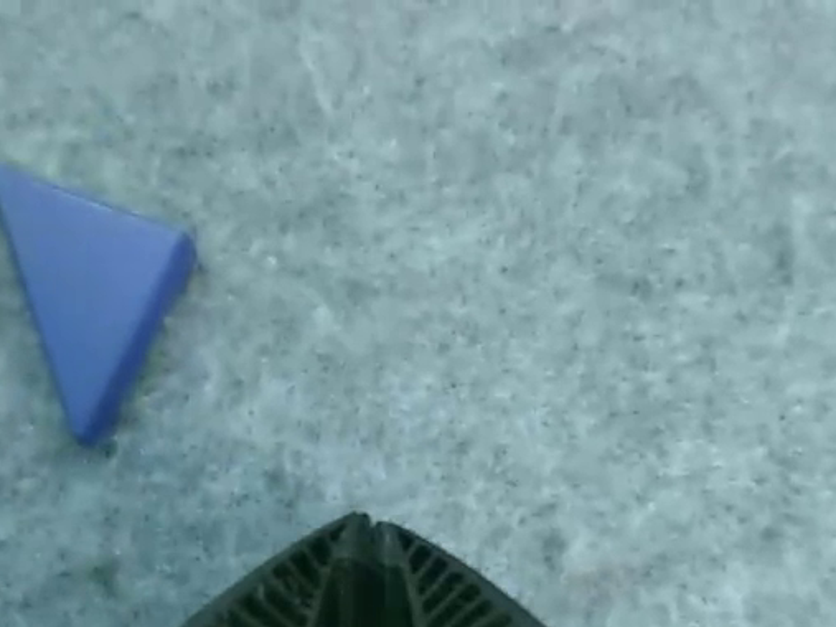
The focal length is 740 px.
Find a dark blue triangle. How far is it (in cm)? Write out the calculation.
Pixel: (89, 312)
Edges: (30, 307), (194, 253)
Size in pixels = sqrt((194 - 30)^2 + (307 - 253)^2) = 173 px
True size ≈ 3.3 cm
Depth = focal length * true size / size in pixels = 740 * 3.3 / 173 = 14.1 cm
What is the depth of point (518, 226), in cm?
15.8
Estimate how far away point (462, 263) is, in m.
0.156
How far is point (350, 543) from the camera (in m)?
0.115
